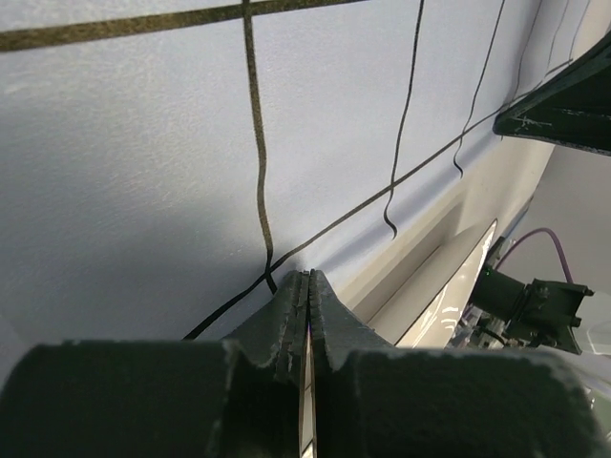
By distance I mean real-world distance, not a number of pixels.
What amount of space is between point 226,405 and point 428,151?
20.0 centimetres

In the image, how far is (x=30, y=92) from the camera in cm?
6.2

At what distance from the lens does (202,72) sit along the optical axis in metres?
0.09

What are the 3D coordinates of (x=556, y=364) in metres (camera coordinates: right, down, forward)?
(0.022, 0.012, 0.032)

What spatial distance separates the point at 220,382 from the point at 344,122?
0.12 m

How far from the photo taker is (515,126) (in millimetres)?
270

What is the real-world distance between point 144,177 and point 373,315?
19.6 cm

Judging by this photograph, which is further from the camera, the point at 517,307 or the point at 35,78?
the point at 517,307

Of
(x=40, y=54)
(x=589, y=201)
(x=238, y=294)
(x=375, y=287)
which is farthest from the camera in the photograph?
(x=589, y=201)

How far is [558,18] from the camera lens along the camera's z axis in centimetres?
29.7

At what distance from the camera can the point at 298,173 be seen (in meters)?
0.13

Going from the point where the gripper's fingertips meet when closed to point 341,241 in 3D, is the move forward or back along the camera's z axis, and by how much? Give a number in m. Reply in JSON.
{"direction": "forward", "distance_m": 0.022}

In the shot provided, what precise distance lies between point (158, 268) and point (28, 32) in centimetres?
5.7

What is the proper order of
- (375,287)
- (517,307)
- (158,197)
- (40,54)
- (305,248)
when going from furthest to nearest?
1. (517,307)
2. (375,287)
3. (305,248)
4. (158,197)
5. (40,54)

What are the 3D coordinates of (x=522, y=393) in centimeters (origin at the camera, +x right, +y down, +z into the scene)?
(1.8, 1.3, 3.0)

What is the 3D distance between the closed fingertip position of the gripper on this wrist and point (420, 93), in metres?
0.10

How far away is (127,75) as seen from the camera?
7.2cm

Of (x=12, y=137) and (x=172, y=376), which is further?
(x=12, y=137)

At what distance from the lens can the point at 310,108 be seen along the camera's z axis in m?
0.12

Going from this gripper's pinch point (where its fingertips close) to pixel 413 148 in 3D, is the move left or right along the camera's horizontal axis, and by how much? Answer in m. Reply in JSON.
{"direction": "right", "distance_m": 0.055}

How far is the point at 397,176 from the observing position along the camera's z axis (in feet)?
0.62

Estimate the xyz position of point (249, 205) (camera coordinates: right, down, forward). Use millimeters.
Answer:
(-17, -8, 115)

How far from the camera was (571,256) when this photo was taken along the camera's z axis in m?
0.75

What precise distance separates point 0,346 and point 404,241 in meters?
0.21

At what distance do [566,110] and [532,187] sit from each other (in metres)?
0.45

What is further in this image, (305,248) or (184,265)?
(305,248)

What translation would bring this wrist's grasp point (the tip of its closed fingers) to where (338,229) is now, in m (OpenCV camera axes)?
(0.014, -0.019, 0.015)
